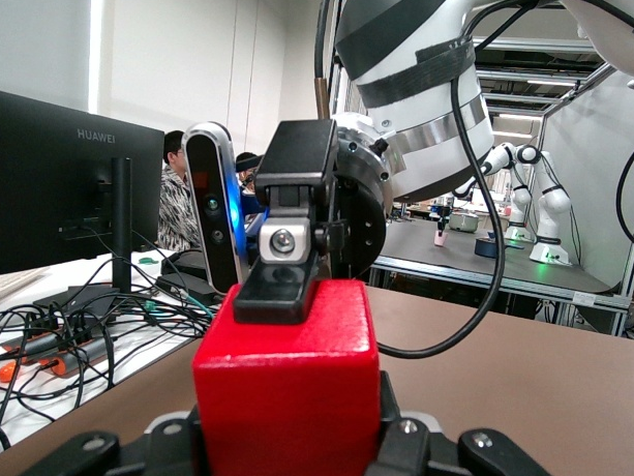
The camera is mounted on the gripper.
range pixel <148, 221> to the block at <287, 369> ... 41.8 in
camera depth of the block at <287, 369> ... 4.0 in
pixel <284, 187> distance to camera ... 5.6 in
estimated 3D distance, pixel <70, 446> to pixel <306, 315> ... 2.8 in
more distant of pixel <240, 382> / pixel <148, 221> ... pixel <148, 221>
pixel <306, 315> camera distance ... 4.6 in
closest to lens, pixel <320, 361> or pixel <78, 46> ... pixel <320, 361>
